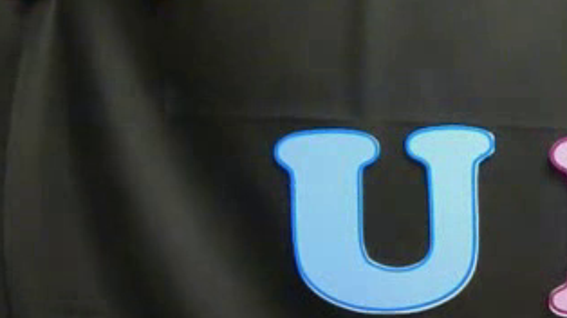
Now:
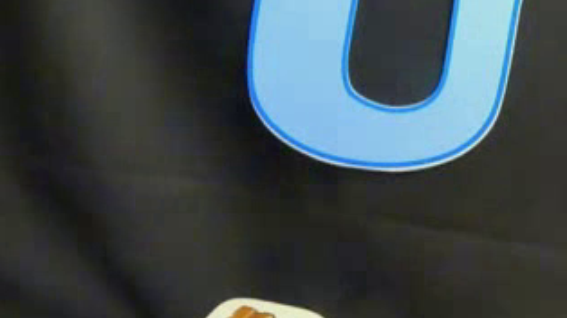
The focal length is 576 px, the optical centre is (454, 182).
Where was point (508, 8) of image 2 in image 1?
[468, 184]
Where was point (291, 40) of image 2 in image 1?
[321, 230]
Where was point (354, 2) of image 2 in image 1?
[359, 197]
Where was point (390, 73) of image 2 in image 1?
[394, 243]
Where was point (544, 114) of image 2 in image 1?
[511, 255]
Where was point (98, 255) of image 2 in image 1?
out of view
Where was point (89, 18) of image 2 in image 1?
[175, 221]
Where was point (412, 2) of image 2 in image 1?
[399, 190]
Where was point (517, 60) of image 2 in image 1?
[482, 221]
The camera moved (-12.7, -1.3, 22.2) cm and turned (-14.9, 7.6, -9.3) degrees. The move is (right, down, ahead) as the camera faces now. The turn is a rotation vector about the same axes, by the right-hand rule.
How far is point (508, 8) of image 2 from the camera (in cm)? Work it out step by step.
In image 1: (468, 184)
Lens distortion: too large to triangulate
Depth ≈ 56.9 cm
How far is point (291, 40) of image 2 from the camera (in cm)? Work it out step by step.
In image 1: (321, 230)
Lens distortion: too large to triangulate
Depth ≈ 55.0 cm
